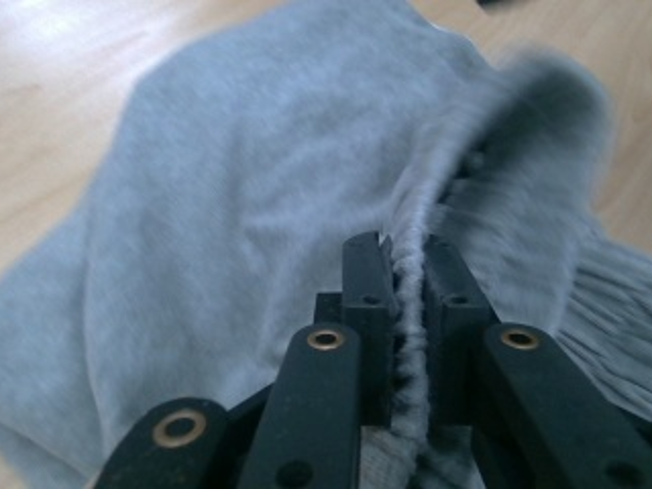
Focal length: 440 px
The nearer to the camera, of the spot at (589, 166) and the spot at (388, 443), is the spot at (388, 443).
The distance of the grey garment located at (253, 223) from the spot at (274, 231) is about 0.3 in.
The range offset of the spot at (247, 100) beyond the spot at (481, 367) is 4.1 in.
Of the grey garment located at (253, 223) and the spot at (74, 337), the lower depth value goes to the spot at (74, 337).
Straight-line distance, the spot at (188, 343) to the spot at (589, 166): 4.9 in.
